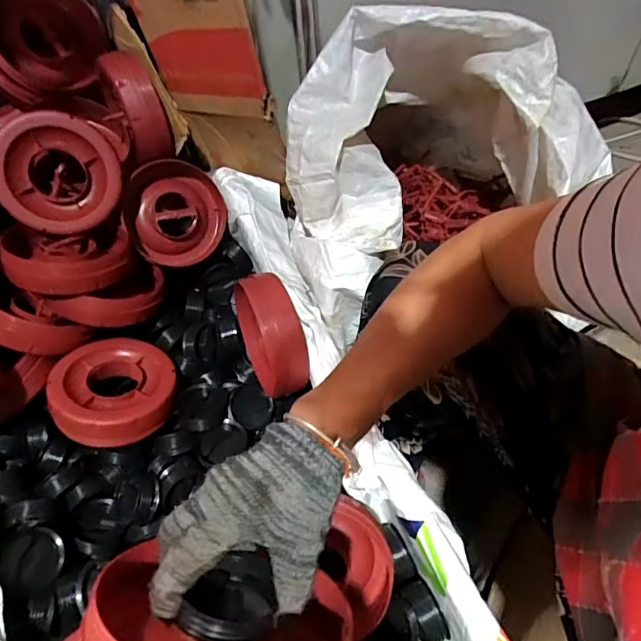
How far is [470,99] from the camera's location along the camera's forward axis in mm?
692

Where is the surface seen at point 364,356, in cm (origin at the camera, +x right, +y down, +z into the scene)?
(3.1, 2.5, 34.6)

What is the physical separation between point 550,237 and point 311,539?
0.768 ft

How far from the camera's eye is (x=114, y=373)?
0.69 m

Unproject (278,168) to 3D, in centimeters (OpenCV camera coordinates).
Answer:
(-7.1, -25.9, 81.9)

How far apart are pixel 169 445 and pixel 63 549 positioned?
0.17m

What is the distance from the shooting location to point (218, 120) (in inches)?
30.36

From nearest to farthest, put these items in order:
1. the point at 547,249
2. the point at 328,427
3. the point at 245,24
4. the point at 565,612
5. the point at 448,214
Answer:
the point at 547,249, the point at 328,427, the point at 565,612, the point at 245,24, the point at 448,214

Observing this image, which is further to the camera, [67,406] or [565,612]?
[67,406]

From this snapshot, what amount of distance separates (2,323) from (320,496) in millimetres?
530

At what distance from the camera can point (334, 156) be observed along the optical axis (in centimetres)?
58.8

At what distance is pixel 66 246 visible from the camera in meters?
0.70

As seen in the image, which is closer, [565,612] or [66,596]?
[565,612]

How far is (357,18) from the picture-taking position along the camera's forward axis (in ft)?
1.93

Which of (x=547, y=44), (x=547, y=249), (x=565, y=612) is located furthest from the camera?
(x=547, y=44)

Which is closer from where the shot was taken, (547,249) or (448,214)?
(547,249)

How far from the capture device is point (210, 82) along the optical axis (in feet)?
2.33

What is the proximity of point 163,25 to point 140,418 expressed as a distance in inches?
21.11

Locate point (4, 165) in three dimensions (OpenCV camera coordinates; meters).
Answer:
(-0.412, -0.202, 0.630)

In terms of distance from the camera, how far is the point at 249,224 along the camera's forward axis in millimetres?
761

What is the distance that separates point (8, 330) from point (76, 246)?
6.16 inches

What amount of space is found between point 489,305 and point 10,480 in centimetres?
64.4

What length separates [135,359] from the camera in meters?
0.71
